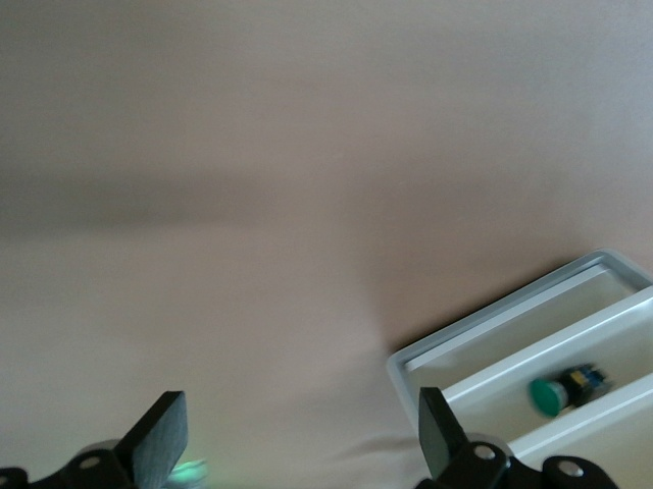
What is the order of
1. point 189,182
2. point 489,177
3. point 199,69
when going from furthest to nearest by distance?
point 489,177
point 189,182
point 199,69

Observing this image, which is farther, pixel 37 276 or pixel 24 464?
pixel 24 464

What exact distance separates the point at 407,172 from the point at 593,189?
0.687ft

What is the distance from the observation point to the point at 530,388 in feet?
1.343

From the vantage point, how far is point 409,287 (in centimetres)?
41.7

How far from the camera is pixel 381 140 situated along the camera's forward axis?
1.024 ft

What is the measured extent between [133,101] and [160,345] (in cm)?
23.4

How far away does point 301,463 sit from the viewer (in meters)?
0.587

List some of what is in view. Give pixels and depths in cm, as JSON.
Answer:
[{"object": "green button", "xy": [558, 393], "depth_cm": 39.2}, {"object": "drawer", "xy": [531, 372], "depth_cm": 40.9}]

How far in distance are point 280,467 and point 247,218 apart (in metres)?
0.432

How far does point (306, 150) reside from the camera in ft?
0.991

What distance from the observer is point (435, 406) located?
13.1 centimetres

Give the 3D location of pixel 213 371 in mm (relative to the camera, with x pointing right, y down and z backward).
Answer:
(-125, 132, -424)

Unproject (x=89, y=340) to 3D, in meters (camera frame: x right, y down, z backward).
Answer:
(-0.221, 0.085, -0.360)

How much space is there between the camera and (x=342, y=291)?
0.399 metres

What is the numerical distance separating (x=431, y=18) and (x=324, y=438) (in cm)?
52.4

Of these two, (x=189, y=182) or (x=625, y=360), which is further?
(x=625, y=360)

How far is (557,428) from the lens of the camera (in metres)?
0.352
